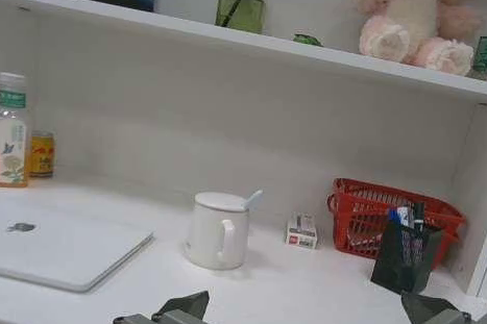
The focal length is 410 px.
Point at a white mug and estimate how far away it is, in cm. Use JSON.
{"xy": [219, 230], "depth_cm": 56.2}
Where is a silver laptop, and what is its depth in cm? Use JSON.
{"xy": [46, 246], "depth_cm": 51.7}
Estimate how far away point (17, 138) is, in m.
0.706
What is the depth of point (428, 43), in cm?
66.5
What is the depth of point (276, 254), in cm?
68.1
